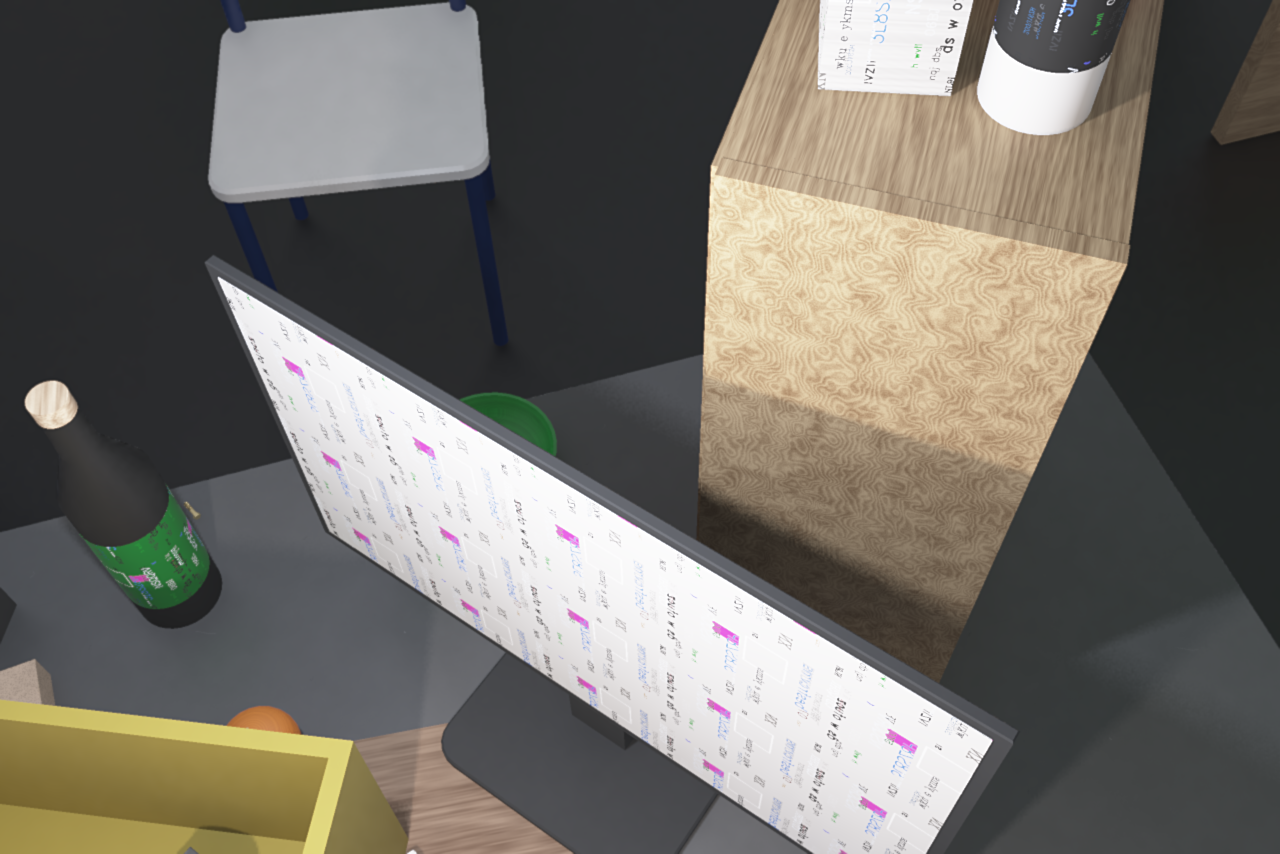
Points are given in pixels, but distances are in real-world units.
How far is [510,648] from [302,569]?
267 mm

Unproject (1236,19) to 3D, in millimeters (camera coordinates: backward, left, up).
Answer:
(-2855, -1351, 923)

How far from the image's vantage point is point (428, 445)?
2.598 feet

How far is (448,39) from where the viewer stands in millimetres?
2151

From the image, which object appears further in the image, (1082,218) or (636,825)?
(636,825)

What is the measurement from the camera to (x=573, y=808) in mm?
1021

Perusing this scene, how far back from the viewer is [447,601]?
1.010 meters

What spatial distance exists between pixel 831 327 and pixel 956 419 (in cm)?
9.8

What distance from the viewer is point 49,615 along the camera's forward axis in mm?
1138

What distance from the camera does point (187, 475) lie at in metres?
2.206

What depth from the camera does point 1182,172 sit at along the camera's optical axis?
8.478 ft

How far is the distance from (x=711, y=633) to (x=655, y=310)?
1699mm

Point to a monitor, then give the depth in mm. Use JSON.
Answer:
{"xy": [610, 627], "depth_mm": 830}

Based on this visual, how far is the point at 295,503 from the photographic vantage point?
3.941 ft

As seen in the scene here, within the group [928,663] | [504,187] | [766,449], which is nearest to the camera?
[766,449]

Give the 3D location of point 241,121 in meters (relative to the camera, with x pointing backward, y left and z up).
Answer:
(-2.043, 0.646, 0.495)

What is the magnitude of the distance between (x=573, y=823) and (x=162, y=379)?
1.604 meters
